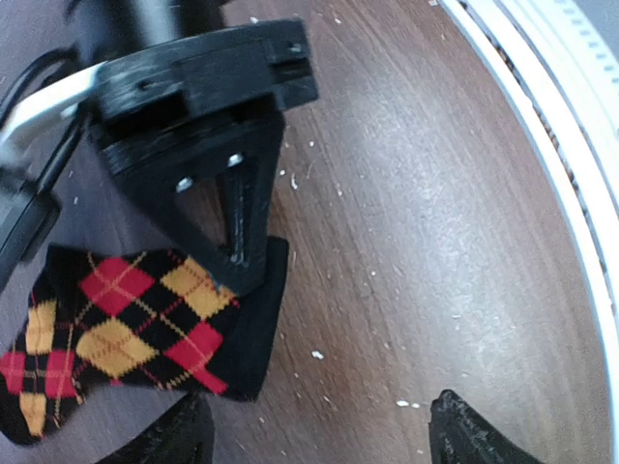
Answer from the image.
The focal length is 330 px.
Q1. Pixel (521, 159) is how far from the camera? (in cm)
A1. ~15.4 centimeters.

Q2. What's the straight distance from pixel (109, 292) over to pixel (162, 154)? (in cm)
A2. ~11.7 centimeters.

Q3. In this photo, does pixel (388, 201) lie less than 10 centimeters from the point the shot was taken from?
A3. No.

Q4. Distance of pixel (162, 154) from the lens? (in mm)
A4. ~90 millimeters.

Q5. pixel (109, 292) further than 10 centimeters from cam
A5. Yes.

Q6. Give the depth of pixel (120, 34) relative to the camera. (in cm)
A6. ~7.2 centimeters.

